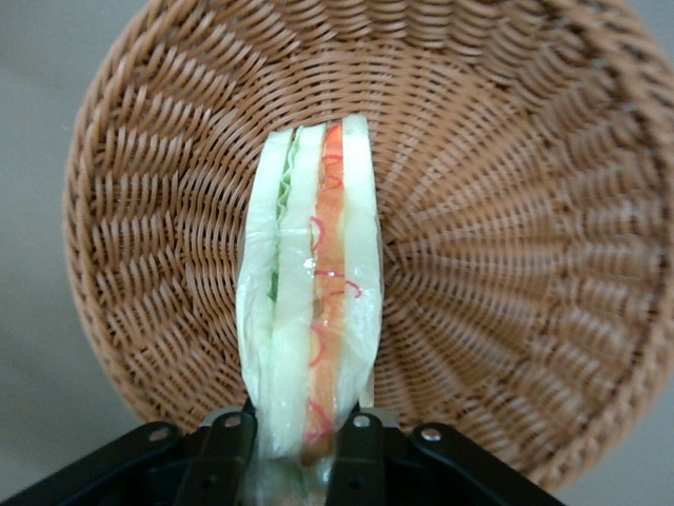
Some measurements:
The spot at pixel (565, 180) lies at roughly 20.2 cm from the camera.
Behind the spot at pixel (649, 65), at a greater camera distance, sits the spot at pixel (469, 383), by 8.2 cm.
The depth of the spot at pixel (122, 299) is 22.3 cm.
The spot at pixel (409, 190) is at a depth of 21.6 cm.
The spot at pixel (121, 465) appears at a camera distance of 9.8 cm.
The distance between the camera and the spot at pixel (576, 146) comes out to 19.0 cm.
